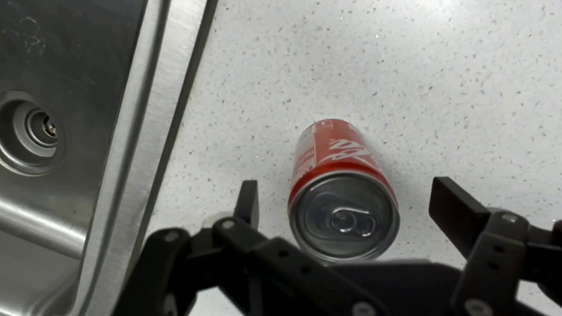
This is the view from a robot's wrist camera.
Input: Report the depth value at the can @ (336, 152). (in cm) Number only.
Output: 17.4
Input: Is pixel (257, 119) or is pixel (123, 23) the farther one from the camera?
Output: pixel (123, 23)
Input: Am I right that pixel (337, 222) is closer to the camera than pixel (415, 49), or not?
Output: Yes.
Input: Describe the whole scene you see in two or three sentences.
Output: I'm looking down at a speckled white countertop with a red drink can standing on it. The black fingers of my gripper are open on either side of the can at the bottom of the view. A stainless steel sink with a drain is on the left.
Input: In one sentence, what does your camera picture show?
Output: It shows a red drink can on a speckled white countertop beside a metal sink, with my black gripper open around it.
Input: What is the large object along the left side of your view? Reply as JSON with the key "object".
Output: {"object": "stainless steel sink"}
